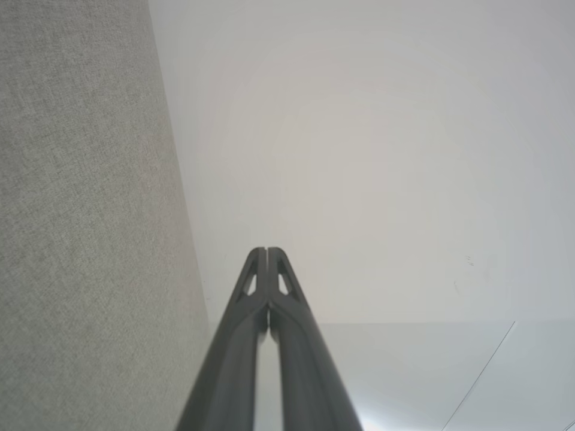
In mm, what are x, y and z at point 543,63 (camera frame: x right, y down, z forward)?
(379, -226, 430)

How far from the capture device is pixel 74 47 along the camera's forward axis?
17.5 centimetres

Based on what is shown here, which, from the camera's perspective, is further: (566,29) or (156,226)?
(566,29)

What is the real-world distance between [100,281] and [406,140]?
0.49 meters

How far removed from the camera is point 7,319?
0.14 metres

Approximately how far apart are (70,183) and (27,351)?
0.322 ft

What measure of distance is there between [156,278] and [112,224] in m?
0.10

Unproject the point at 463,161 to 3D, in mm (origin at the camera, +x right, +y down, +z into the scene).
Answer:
(309, -95, 526)

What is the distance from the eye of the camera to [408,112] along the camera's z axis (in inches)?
19.26

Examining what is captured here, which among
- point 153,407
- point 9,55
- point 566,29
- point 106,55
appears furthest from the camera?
point 566,29

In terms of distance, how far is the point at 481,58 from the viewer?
17.27 inches

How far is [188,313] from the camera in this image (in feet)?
1.34

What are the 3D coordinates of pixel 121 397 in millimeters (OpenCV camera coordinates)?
(-138, 152, 237)

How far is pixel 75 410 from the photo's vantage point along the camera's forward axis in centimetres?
18.4

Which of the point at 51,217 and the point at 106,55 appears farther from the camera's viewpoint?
the point at 106,55

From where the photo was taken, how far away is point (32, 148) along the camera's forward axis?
147mm

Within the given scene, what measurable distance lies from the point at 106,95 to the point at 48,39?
0.06 meters

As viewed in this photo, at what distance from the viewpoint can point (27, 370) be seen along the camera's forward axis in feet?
0.49

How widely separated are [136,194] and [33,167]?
0.11m

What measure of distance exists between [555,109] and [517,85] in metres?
0.08

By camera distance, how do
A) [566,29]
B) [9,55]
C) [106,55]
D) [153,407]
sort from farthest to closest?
[566,29]
[153,407]
[106,55]
[9,55]

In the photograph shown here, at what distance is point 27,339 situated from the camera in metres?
0.15

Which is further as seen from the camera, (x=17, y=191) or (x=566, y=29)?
(x=566, y=29)
